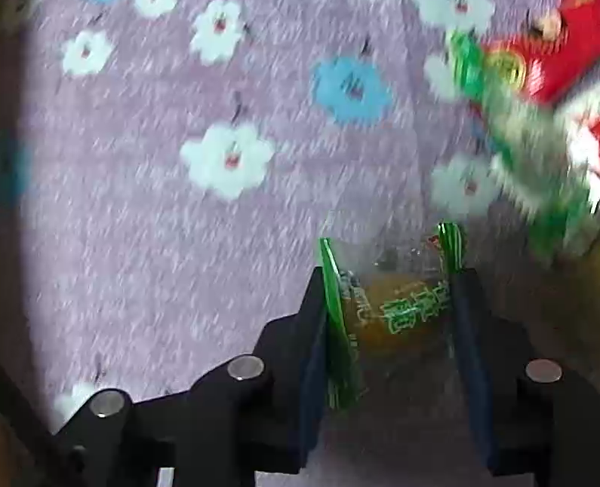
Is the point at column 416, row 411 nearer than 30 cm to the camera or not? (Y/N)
Y
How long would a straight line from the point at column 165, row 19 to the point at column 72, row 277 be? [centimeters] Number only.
8.7
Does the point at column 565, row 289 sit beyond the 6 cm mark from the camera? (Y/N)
Y
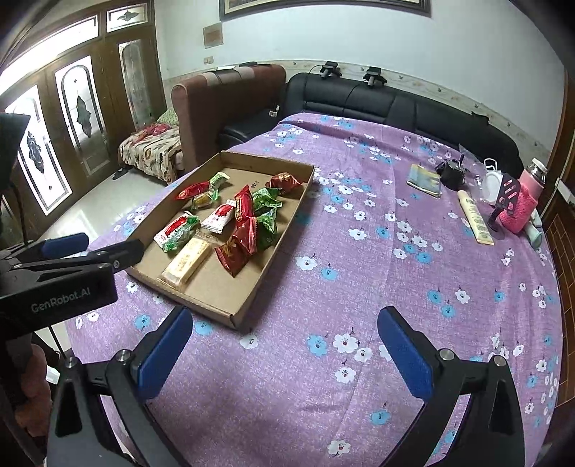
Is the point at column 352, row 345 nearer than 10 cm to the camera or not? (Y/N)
N
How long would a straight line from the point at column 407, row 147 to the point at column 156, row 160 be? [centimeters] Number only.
182.8
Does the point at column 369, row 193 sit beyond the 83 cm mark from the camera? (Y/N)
N
